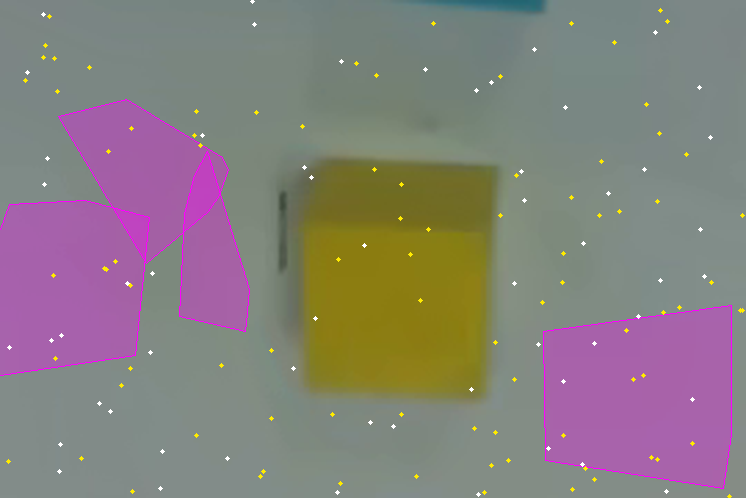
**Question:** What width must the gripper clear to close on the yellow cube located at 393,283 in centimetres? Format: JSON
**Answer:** {"answer_cm": 4.0}

